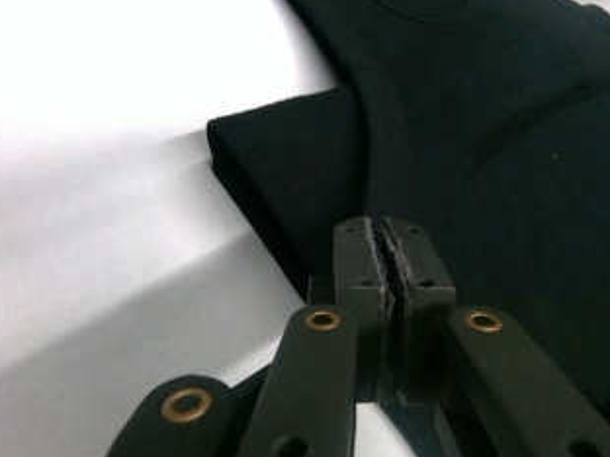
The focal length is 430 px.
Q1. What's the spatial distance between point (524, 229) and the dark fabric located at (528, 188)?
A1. 28 millimetres

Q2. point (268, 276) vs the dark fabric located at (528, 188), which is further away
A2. The dark fabric located at (528, 188)

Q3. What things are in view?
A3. Dark garment, white surface, black gripper

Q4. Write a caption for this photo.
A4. A black robot gripper with its jaws together hovers over a dark garment on a white surface.

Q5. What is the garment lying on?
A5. A white surface

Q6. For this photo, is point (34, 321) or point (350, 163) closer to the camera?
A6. Point (34, 321)

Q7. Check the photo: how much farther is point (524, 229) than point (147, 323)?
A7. 74 millimetres

